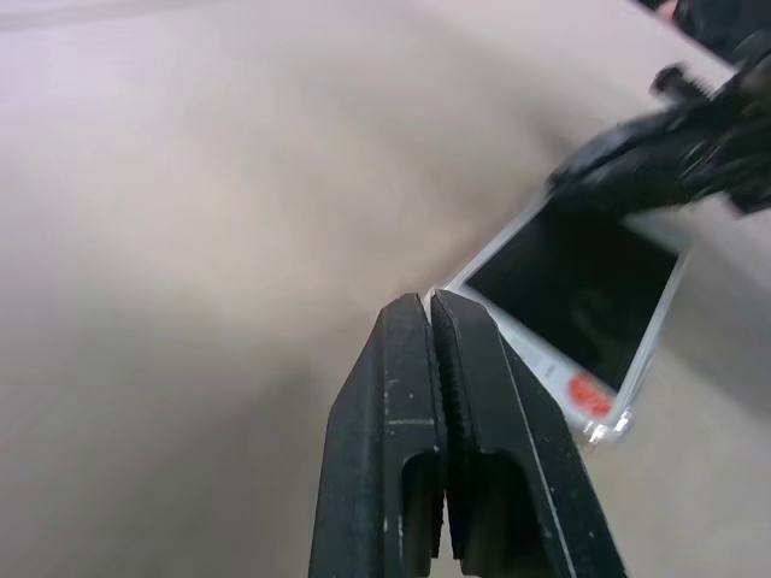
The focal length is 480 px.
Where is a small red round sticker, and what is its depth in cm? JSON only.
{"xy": [584, 394], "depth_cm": 12.5}
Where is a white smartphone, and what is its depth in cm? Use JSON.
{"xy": [604, 319], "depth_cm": 14.7}
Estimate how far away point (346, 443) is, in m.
0.061
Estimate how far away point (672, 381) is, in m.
0.145
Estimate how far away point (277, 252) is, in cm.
12.4
